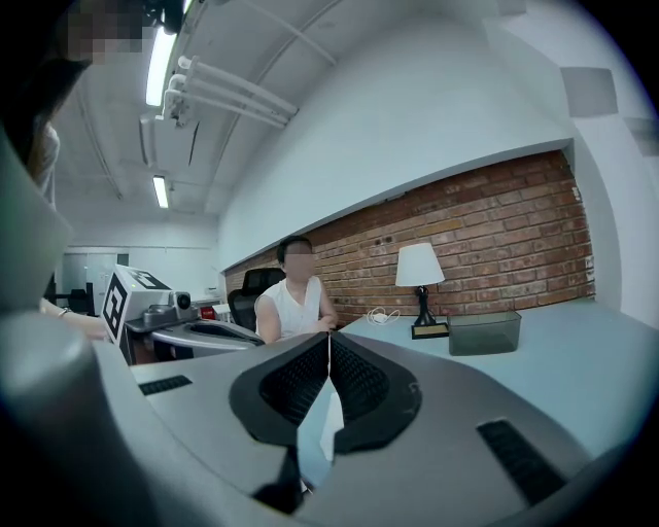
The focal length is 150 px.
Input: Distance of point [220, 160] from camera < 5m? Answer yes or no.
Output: yes
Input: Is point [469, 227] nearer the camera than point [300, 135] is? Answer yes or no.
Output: yes
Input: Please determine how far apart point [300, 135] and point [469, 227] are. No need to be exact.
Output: around 1.5m
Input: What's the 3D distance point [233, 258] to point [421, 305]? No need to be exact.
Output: around 3.0m
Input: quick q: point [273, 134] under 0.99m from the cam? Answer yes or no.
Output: no
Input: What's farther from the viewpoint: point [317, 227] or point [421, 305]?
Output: point [317, 227]
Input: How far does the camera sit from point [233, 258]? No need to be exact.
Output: around 2.6m
